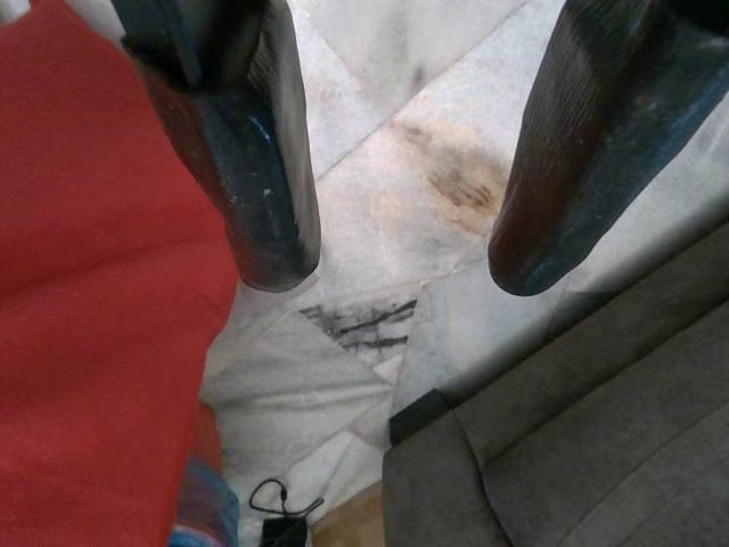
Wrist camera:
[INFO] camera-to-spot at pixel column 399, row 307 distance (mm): 792
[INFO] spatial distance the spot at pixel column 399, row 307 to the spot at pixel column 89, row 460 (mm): 558
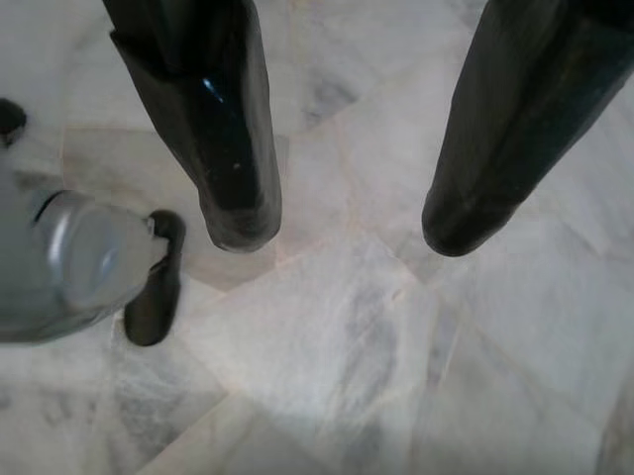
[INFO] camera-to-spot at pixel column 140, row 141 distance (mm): 585
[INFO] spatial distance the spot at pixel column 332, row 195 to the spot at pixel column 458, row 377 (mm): 363
